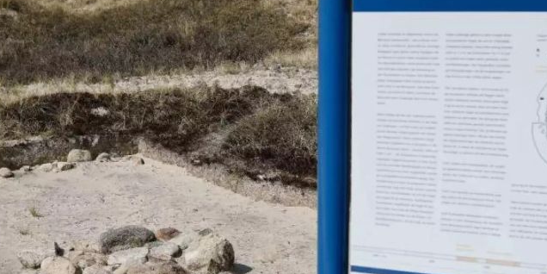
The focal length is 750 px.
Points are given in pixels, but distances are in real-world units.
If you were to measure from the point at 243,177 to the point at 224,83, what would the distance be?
366 cm

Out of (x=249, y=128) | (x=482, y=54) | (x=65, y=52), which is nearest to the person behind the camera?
(x=482, y=54)

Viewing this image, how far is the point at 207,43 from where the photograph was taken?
14491mm

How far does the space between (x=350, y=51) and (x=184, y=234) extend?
10.7ft

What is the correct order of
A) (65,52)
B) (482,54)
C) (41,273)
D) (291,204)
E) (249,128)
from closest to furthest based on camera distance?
(482,54), (41,273), (291,204), (249,128), (65,52)

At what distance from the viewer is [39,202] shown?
6608mm

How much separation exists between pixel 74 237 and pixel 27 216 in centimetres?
69

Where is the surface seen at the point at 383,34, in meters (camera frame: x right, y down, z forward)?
(0.36, -0.34, 2.51)

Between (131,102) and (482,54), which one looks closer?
(482,54)

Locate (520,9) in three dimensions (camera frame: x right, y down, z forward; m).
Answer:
(0.78, -0.40, 2.38)

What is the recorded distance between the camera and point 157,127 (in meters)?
8.57

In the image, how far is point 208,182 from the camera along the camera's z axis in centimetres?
701

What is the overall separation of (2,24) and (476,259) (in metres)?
18.3

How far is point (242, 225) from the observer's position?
596 cm

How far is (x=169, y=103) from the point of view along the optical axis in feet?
30.1

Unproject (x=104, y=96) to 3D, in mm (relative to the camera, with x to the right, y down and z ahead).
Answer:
(-2124, -513, 9474)

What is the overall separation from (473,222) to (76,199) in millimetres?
4804

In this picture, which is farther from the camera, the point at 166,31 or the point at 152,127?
the point at 166,31

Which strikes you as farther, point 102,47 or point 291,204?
point 102,47

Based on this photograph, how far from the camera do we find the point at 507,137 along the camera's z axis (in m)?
2.45

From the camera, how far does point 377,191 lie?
2.60 m

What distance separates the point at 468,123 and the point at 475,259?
454mm

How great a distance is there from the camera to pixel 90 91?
10.1m
